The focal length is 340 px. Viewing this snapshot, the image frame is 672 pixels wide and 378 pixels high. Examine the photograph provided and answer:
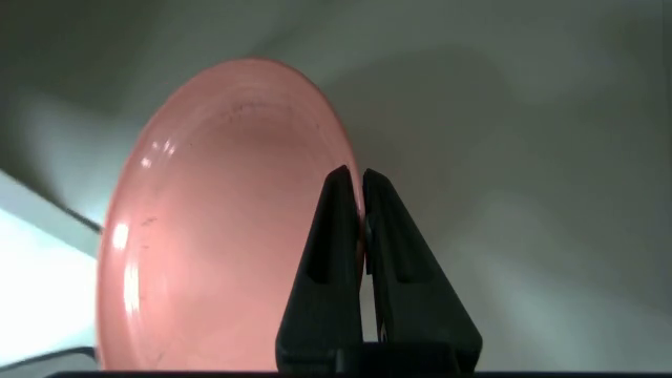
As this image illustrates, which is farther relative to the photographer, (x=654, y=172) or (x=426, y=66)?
(x=426, y=66)

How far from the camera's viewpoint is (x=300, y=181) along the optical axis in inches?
5.55

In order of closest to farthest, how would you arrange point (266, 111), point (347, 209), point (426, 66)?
1. point (347, 209)
2. point (266, 111)
3. point (426, 66)

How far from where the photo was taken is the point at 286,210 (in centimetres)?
14.4

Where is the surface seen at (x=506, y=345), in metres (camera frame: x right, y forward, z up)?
(0.082, 0.161, -0.073)

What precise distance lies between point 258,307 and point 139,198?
3.49 inches

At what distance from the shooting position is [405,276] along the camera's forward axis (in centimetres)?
8.1

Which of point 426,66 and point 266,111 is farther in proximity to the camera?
point 426,66

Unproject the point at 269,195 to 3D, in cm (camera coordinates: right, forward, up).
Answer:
(-2.8, 14.9, -0.2)

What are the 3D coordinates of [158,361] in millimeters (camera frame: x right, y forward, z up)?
(-82, 161, -80)

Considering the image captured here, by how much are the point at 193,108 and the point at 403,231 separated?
0.396ft

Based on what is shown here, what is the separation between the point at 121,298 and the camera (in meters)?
0.174

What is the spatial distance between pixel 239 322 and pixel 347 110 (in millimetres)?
153

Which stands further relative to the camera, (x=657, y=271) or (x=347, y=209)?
(x=657, y=271)

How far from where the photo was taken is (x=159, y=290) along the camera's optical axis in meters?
0.169

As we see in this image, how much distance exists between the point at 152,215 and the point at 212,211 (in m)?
0.038

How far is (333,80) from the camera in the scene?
251 mm

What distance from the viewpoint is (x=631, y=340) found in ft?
0.498

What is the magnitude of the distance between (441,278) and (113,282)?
0.170 metres

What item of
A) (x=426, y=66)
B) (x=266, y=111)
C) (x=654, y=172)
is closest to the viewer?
(x=266, y=111)

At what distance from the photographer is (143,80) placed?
29.0 cm

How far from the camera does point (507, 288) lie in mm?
171

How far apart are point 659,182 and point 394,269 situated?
0.634ft
